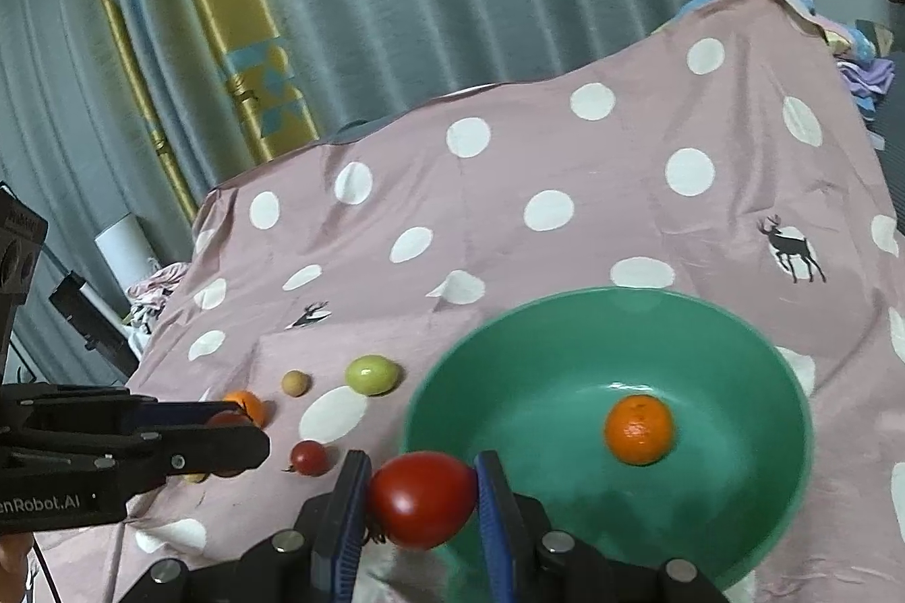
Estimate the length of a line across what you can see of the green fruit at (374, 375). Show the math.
Real size ≈ 4.9 cm
Edge pixels: (345, 375), (400, 375)
Size in pixels = 400 − 345 = 55 px
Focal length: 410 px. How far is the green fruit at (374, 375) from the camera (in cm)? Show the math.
Depth = focal length × real size / size in pixels = 410 × 4.9 / 55 = 36.5 cm
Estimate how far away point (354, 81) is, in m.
0.873
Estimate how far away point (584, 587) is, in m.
0.064
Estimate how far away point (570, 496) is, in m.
0.226
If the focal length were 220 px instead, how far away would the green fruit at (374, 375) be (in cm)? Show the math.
Depth = focal length × real size / size in pixels = 220 × 4.9 / 55 = 19.6 cm
